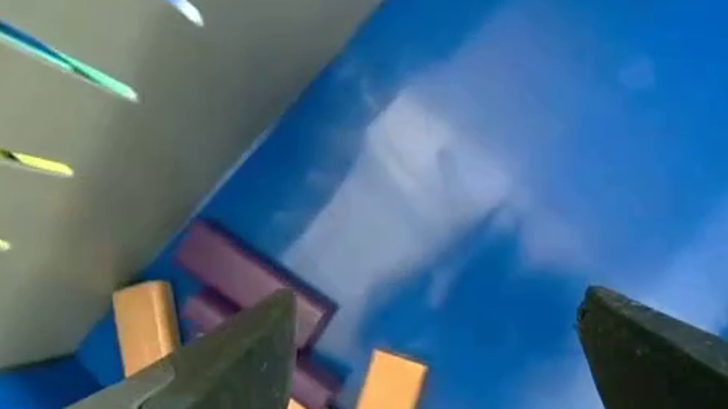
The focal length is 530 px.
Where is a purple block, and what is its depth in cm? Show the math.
Position in the image: (316, 385)
Endpoints: (298, 402), (322, 369)
Apparent size = sqrt((322 - 298)^2 + (402 - 369)^2) = 41 px
Real size: about 1.7 cm
Depth = focal length * real size / apparent size = 530 * 1.7 / 41 = 22.0 cm
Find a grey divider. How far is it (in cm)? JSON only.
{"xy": [219, 76], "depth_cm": 19.2}
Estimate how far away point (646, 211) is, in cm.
22.9
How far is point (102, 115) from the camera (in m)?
0.161
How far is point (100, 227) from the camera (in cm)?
20.3
